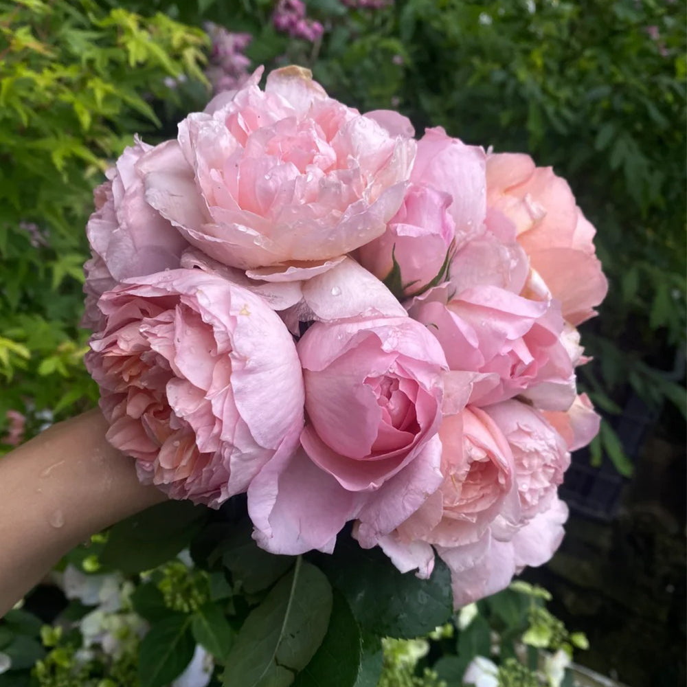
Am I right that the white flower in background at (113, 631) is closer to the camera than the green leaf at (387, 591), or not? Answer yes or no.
No

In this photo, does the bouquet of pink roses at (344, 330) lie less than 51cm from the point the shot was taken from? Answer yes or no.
Yes

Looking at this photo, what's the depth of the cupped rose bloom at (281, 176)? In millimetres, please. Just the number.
360

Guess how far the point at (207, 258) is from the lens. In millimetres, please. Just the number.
373

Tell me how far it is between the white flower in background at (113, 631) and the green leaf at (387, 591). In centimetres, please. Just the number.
35.2

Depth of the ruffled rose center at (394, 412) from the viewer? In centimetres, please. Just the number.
35.1

